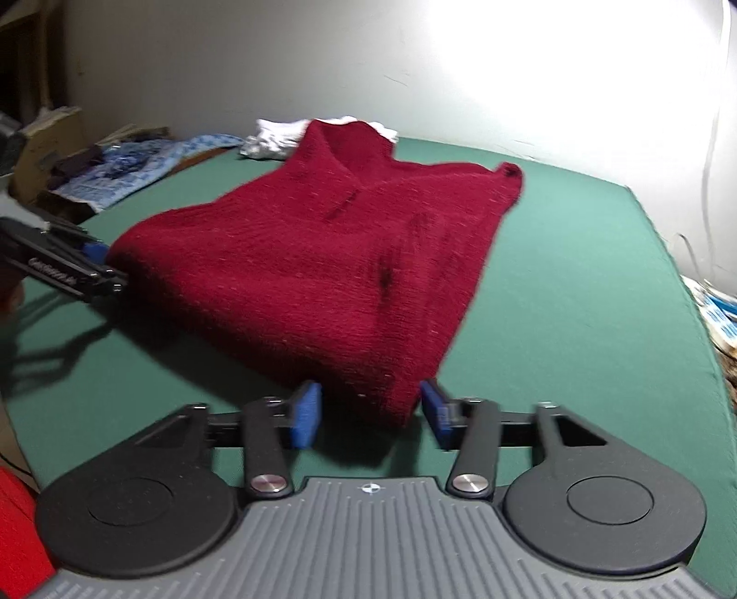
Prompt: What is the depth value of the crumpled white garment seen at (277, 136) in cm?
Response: Judging by eye, the crumpled white garment seen at (277, 136) is 52.2 centimeters from the camera.

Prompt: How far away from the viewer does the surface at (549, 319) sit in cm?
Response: The distance between the lens and the surface at (549, 319) is 22.3 centimeters.

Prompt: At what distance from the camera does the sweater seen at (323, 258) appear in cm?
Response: Judging by eye, the sweater seen at (323, 258) is 20.1 centimeters from the camera.

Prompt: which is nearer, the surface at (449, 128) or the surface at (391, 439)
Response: Of the surface at (391, 439) and the surface at (449, 128), the one nearer the lens is the surface at (391, 439).

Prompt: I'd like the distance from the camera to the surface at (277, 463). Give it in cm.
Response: The surface at (277, 463) is at a depth of 6.4 centimeters.

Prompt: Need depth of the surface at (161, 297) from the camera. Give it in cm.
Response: The camera is separated from the surface at (161, 297) by 18.0 centimeters.

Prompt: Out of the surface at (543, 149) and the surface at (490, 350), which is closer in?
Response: Comparing the surface at (543, 149) and the surface at (490, 350), the smaller distance from the camera belongs to the surface at (490, 350).

